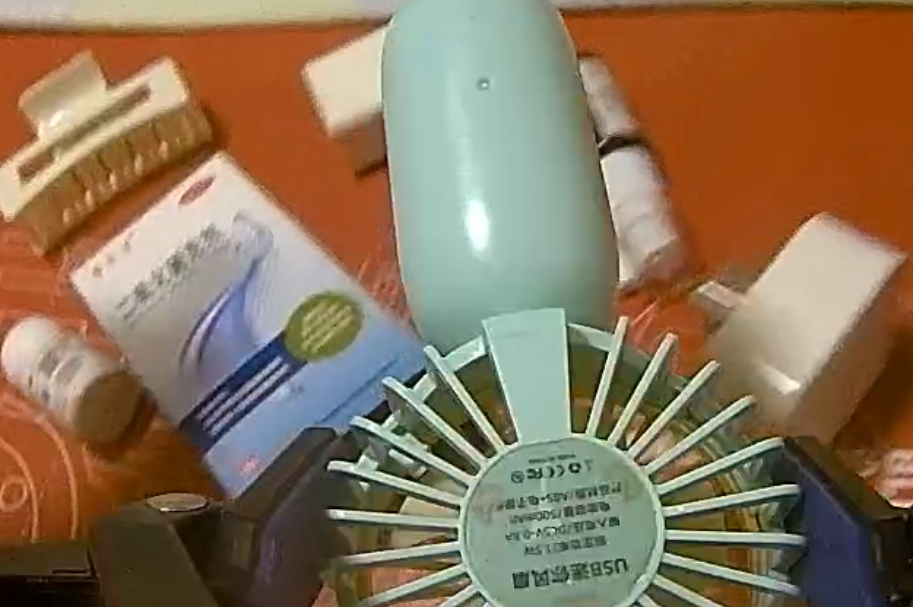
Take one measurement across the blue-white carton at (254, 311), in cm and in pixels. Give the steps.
Actual size: about 6.4 cm
Endpoints: (150, 395), (327, 253)
Size in pixels = sqrt((327 - 150)^2 + (395 - 253)^2) = 227 px
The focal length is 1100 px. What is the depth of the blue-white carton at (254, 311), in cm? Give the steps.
Distance = focal length * actual size / size in pixels = 1100 * 6.4 / 227 = 31.0 cm
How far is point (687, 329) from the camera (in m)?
0.310
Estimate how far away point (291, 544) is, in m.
0.108
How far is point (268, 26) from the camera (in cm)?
44.3
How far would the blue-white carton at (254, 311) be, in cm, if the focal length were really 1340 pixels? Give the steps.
Distance = focal length * actual size / size in pixels = 1340 * 6.4 / 227 = 37.8 cm
